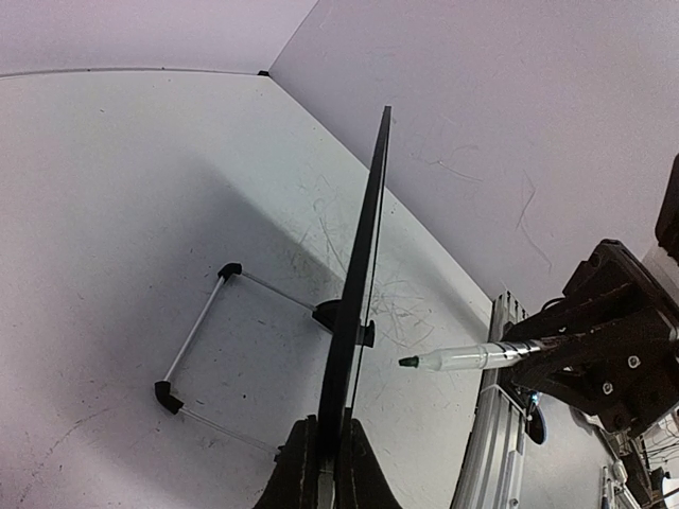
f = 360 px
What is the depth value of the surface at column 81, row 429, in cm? ~17.3 centimeters
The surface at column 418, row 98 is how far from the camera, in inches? ~27.3 inches
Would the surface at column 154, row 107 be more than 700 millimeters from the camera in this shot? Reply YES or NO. NO
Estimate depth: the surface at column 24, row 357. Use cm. ~17.5 centimeters
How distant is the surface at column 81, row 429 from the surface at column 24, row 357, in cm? ~6.2 centimeters
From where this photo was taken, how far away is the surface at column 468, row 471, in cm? ~34.4 centimeters
